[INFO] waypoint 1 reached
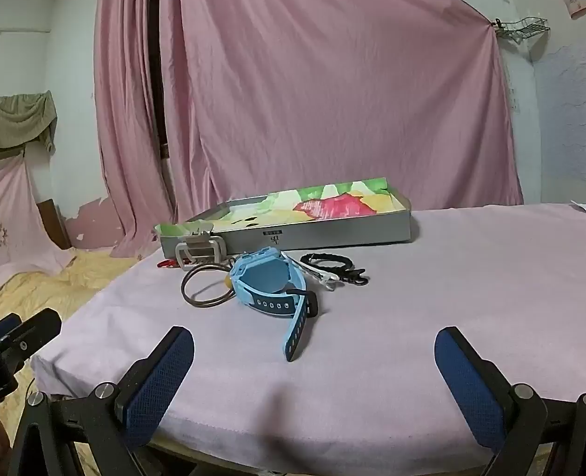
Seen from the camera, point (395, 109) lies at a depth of one hundred two centimetres.
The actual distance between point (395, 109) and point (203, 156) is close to eighty-three centimetres.
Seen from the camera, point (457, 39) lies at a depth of eighty-four centimetres.
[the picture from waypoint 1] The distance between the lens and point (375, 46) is ninety-six centimetres.
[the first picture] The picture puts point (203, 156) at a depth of one hundred seventeen centimetres.
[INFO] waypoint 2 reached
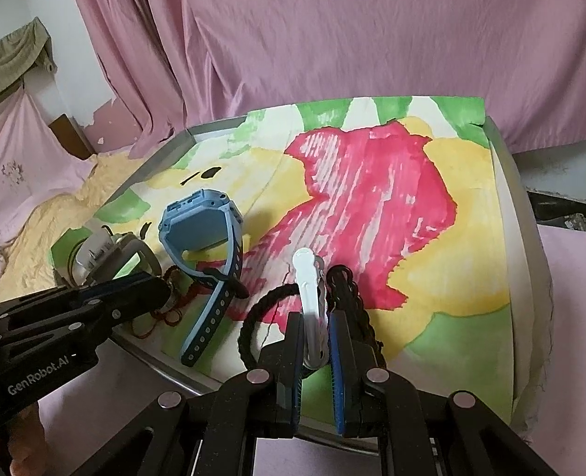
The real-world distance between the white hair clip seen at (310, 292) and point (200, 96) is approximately eighty-nine centimetres.
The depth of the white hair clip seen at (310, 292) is thirteen centimetres.
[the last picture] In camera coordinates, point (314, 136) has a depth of twenty-six centimetres.
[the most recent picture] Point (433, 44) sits fifty-seven centimetres from the camera.
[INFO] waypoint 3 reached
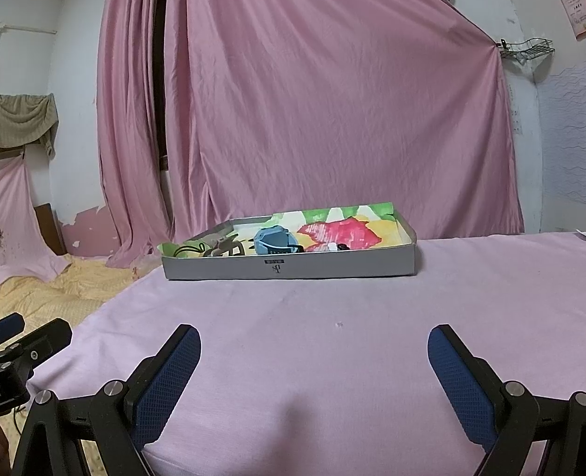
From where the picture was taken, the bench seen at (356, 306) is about twenty-six centimetres away.
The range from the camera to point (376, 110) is one hundred four centimetres.
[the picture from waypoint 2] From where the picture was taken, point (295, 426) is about seven centimetres away.
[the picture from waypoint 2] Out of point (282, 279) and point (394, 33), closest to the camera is point (282, 279).
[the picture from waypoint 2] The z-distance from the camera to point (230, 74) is seventy-seven centimetres.
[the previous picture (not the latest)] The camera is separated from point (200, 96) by eighty-two centimetres.
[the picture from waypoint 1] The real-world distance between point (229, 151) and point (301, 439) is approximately one hundred seventeen centimetres.
